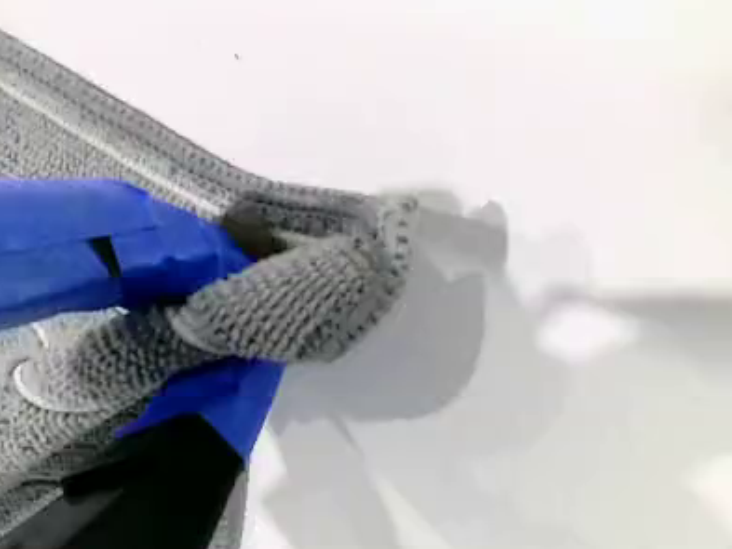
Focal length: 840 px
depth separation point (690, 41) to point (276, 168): 27mm
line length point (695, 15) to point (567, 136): 23mm
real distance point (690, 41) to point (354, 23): 49mm
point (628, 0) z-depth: 115mm
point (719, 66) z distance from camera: 112mm
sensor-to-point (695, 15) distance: 112mm
